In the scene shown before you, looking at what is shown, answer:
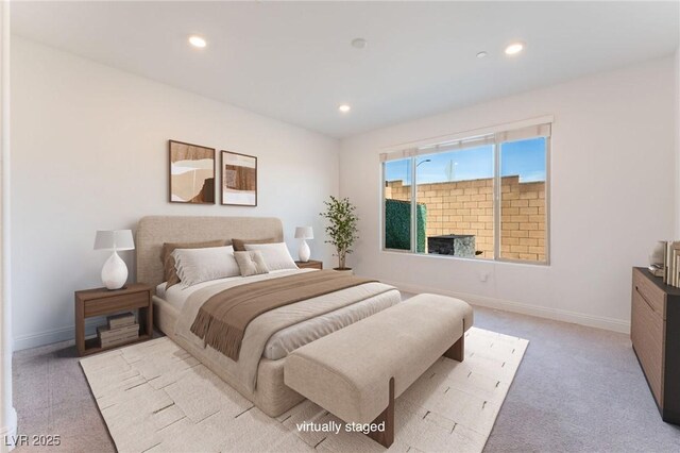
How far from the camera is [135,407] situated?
1.75 m

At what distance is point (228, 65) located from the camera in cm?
295

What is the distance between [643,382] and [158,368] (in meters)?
3.58

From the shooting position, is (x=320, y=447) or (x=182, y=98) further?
(x=182, y=98)

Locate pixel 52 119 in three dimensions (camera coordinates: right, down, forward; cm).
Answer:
(-269, -100, 267)

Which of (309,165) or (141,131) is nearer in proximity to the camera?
(141,131)

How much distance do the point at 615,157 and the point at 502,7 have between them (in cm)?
211

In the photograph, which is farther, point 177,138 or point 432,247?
point 432,247

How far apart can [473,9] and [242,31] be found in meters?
1.85

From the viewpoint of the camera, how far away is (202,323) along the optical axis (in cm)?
222

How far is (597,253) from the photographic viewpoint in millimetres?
3125

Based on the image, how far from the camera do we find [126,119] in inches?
122

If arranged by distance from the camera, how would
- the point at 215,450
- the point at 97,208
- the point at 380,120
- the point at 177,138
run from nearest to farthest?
the point at 215,450
the point at 97,208
the point at 177,138
the point at 380,120

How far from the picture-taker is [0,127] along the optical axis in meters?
1.50

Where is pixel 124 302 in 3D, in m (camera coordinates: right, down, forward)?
(-1.98, 0.70, 2.63)

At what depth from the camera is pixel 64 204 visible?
8.96 feet

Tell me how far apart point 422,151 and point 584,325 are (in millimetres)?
3020

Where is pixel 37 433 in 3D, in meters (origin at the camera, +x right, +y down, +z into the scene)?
(-1.64, 1.12, 1.55)

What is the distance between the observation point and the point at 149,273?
10.3 feet

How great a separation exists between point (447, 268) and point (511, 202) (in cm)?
125

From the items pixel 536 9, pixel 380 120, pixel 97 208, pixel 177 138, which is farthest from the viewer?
pixel 380 120

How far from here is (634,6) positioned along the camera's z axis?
2.14 meters

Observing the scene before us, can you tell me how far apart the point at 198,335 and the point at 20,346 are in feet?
5.69
